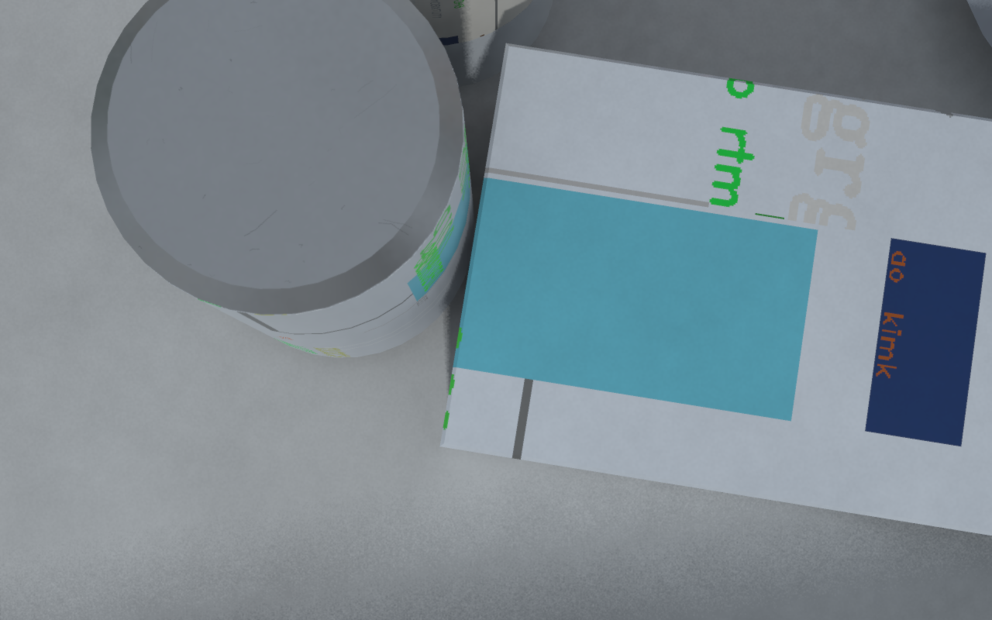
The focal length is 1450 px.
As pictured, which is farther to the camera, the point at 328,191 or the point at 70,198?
the point at 70,198

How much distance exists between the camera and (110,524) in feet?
1.205

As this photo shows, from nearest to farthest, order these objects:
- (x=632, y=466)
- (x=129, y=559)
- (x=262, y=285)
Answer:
1. (x=262, y=285)
2. (x=632, y=466)
3. (x=129, y=559)

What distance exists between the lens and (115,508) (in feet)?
1.206

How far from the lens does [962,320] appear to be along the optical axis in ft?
1.010

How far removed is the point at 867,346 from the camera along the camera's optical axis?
0.308 meters

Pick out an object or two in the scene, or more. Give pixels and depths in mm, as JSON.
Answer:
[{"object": "can", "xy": [291, 164], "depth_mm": 252}]

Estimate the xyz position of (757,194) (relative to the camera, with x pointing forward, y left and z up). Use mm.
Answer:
(311, -56, 25)

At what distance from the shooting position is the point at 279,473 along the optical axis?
1.209 ft

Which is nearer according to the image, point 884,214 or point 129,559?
point 884,214

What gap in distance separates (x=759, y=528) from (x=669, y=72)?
12.2 cm

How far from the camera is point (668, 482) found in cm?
30.5

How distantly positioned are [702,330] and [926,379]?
0.158ft

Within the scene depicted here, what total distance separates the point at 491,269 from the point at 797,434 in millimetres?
73

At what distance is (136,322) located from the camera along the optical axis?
1.222 feet

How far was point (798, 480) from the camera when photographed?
0.305 meters

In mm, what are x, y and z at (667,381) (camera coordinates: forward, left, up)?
(307, -36, -15)

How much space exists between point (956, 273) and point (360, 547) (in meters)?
0.159
